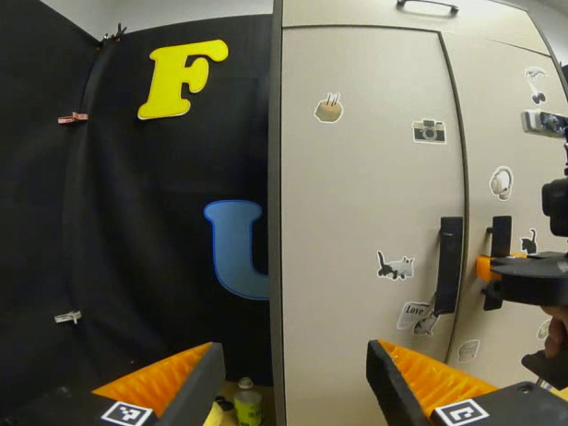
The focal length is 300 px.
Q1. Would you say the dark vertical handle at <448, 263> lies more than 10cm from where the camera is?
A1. Yes.

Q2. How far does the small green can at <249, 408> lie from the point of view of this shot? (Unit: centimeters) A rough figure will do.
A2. It's roughly 52cm from the lens.

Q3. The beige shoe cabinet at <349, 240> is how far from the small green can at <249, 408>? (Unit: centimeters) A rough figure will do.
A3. Approximately 51cm.

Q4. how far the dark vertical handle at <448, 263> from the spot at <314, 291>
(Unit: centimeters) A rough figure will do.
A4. Just about 18cm.

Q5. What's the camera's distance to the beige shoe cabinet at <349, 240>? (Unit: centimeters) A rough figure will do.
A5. I'd estimate 38cm.

